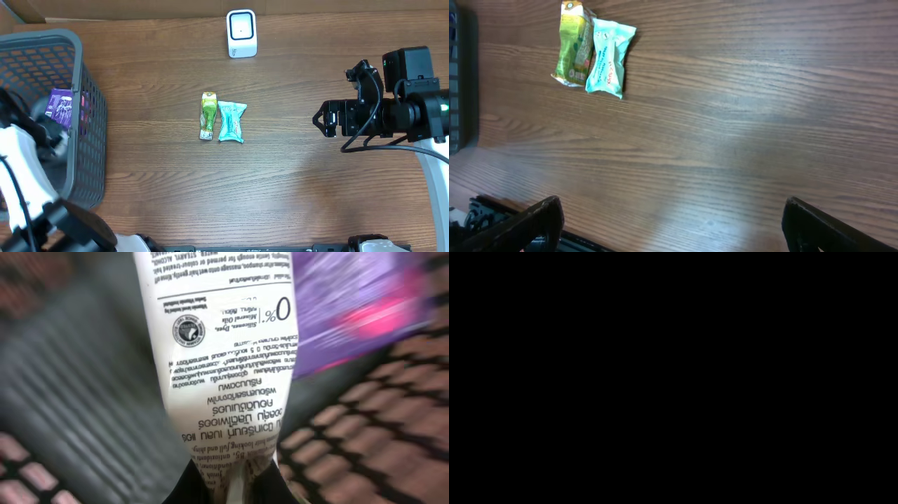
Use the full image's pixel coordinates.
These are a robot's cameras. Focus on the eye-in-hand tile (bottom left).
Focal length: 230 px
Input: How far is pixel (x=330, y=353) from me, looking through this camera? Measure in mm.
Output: about 174 mm
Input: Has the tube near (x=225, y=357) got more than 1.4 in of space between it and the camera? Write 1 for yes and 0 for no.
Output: 1
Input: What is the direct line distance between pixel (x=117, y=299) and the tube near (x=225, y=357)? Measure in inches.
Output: about 7.2 in
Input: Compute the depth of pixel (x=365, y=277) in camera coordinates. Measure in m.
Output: about 0.167 m
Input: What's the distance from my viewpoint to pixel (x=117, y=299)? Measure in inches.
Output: about 8.1 in
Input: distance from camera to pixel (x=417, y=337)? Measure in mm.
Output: about 197 mm
